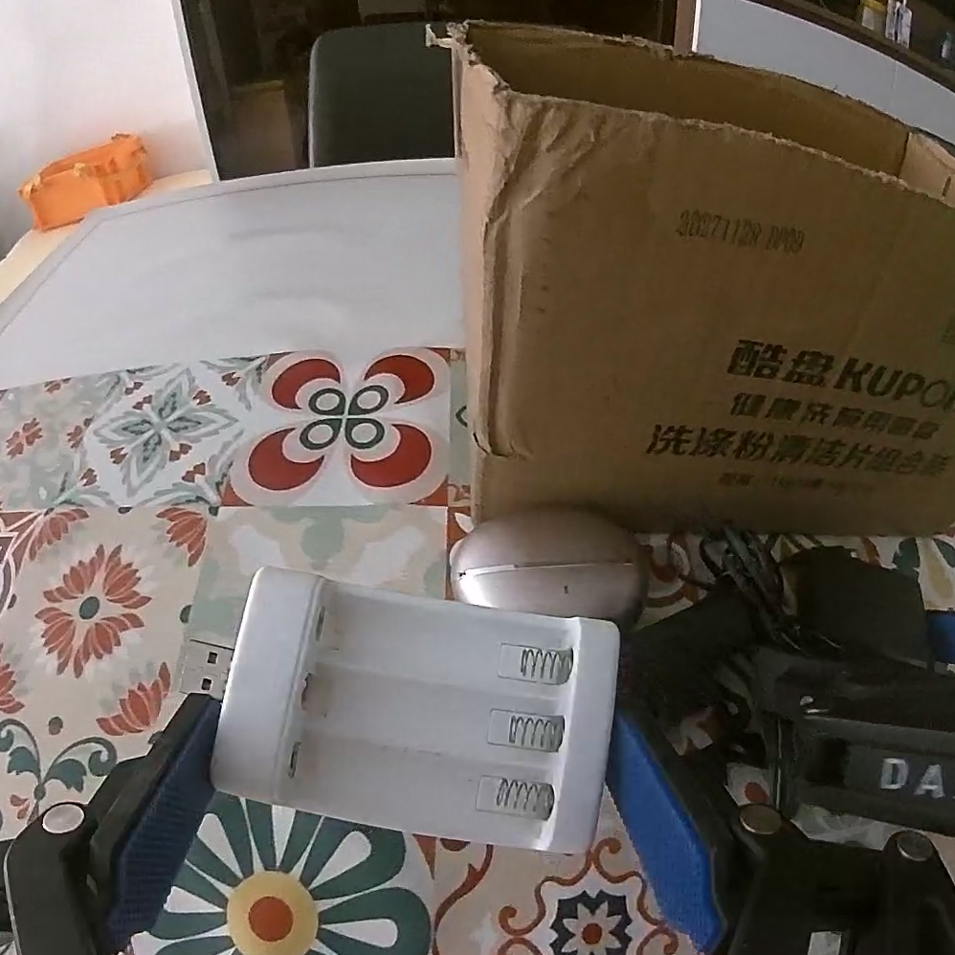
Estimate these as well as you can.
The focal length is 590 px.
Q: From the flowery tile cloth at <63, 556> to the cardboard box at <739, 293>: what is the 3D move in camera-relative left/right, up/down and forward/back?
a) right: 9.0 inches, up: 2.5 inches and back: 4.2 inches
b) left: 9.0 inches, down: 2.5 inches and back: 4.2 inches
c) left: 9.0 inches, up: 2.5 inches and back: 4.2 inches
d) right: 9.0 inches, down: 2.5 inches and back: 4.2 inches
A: a
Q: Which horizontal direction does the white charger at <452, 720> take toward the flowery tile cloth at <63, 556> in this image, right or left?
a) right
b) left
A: b
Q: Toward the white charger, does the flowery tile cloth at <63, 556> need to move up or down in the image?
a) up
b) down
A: b
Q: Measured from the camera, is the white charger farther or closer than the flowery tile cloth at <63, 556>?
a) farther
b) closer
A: b
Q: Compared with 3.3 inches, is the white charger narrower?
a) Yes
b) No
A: a
